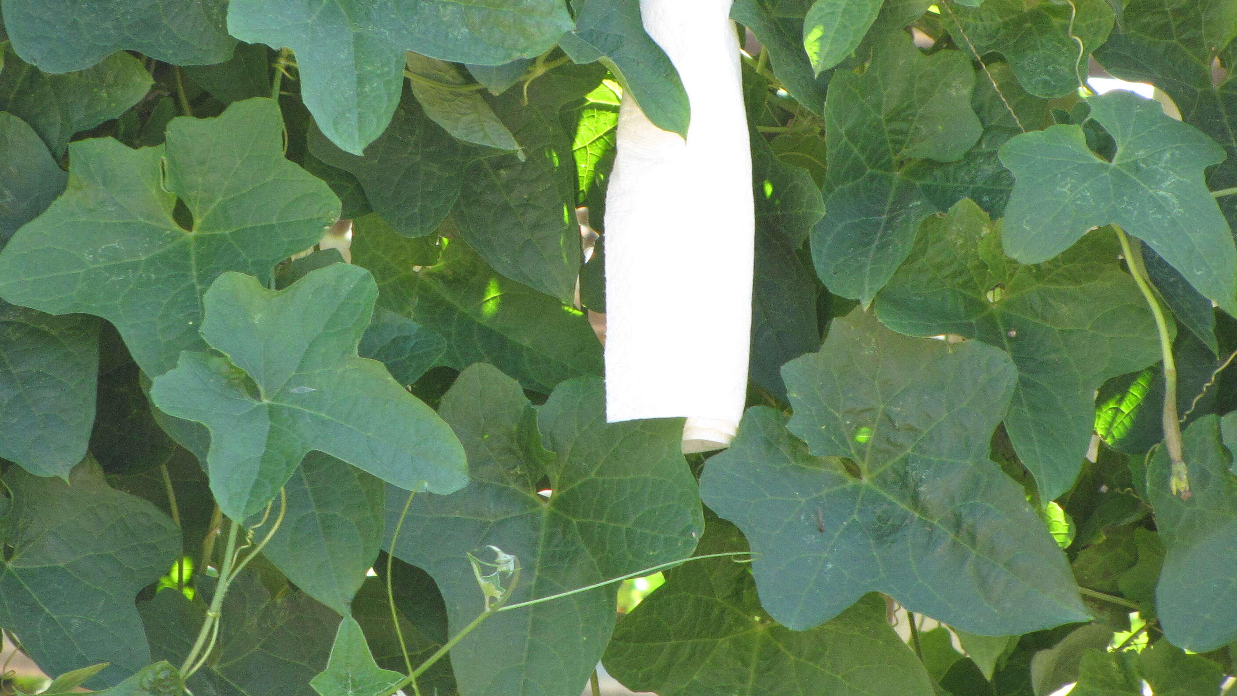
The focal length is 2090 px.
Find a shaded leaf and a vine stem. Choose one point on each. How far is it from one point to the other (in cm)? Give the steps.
Shaded leaf: at (893, 490), depth ≈ 90.4 cm
Vine stem: at (449, 647), depth ≈ 87.9 cm
Difference in the image plane ≈ 20.2 cm
Depth difference = 90.4 − 87.9 = 2.5 cm
Straight-line distance = √(difference in the image plane² + depth difference²) = √(20.2² + 2.5²) = 20.4 cm
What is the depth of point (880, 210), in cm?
92.9
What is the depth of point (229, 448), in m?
0.805
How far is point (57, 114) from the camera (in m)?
0.907
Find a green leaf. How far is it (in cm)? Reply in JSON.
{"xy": [544, 544], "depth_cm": 91.8}
